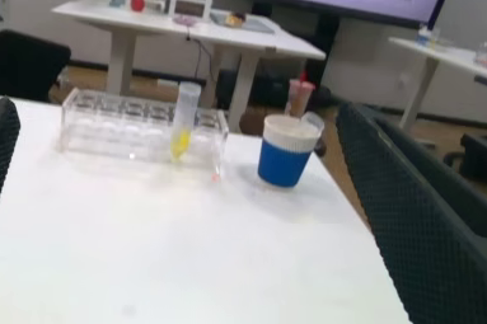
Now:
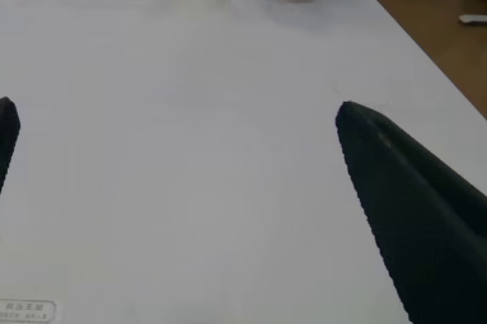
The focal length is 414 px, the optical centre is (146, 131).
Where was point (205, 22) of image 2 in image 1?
[197, 200]
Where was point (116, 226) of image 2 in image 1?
out of view
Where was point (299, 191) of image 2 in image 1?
out of view
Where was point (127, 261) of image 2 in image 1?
out of view
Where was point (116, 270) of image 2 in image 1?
out of view
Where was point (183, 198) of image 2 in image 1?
out of view
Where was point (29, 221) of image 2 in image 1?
out of view
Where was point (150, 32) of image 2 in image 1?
[149, 204]
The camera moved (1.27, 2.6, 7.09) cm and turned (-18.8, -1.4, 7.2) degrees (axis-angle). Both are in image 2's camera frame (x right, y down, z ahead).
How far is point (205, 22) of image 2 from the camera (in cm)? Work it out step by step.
Match in image 1: (197, 200)
Lens distortion: small
With the camera's turn undone = (197, 200) rotated by (18.8, 1.4, -7.2) degrees = (207, 56)
Parallax in y = 56 - 22 = 34 px
Pixels from centre = 56 - 131 = -75 px
Depth = (focal length × move down - pixels from centre × move ahead) / parallax = (414 × 2.6 - (-75) × 7.09) / 34 = (1076.4 - (-531.75)) / 34 = 1608.15 / 34 = 47.3 cm
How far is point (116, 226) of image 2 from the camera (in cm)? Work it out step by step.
Match in image 1: out of view, so can't triangulate
Estimated depth ≈ 26.5 cm
